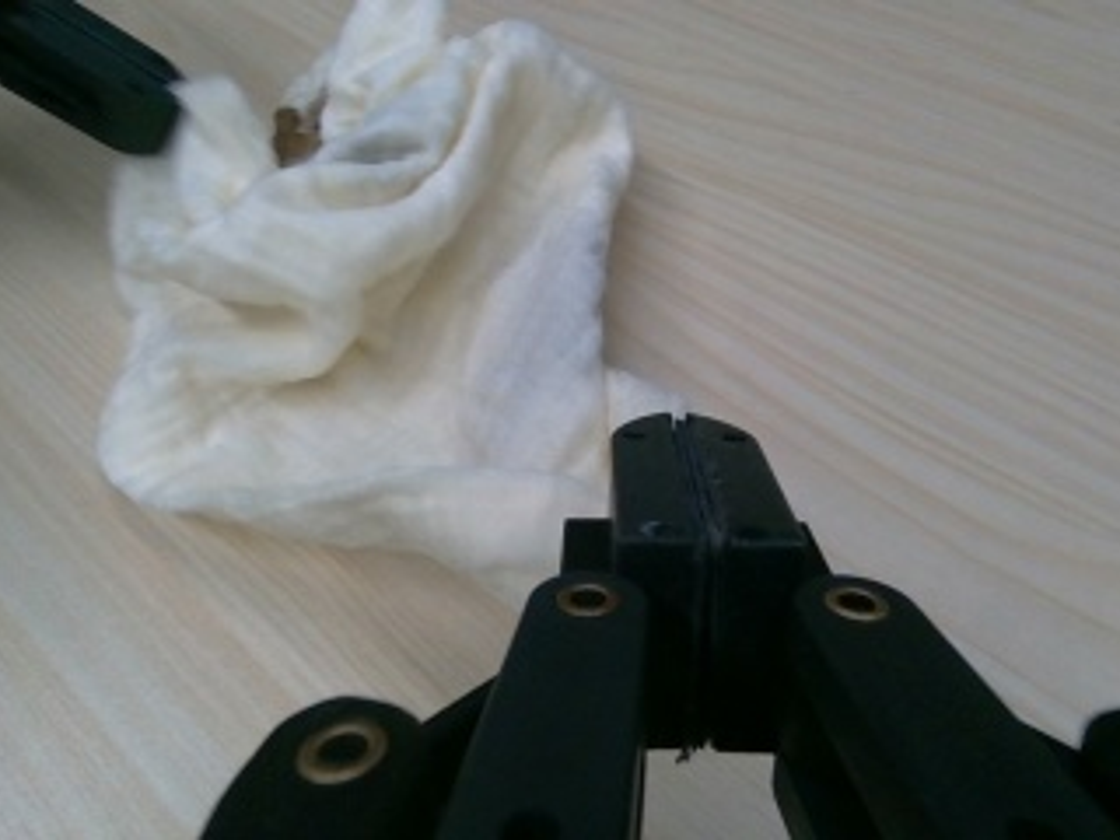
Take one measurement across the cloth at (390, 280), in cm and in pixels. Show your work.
True size ≈ 13.2 cm
Endpoints: (116, 265), (598, 293)
Apparent size = √((598 - 116)² + (293 - 265)²) = 483 px
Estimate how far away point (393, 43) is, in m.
0.219
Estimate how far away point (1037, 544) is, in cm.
16.9
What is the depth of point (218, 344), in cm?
18.4
